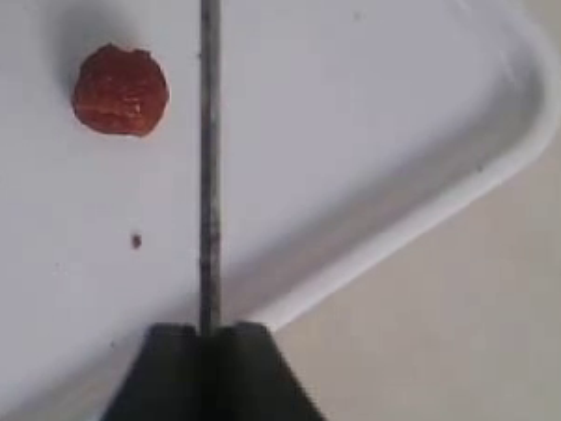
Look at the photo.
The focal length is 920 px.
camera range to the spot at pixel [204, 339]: 0.110 m
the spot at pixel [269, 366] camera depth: 0.102 m
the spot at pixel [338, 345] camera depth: 0.246 m
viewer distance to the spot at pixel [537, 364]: 0.255 m
